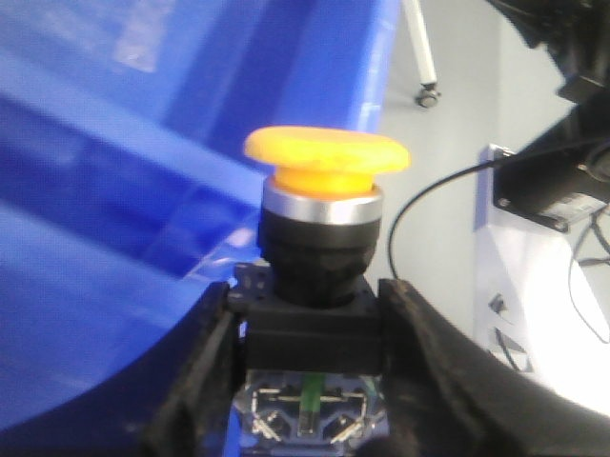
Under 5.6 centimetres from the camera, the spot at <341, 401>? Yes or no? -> no
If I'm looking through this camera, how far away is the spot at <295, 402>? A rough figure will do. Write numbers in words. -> eleven centimetres
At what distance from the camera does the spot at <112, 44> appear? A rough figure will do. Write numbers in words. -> thirty-seven centimetres
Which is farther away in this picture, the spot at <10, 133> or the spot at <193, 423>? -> the spot at <10, 133>
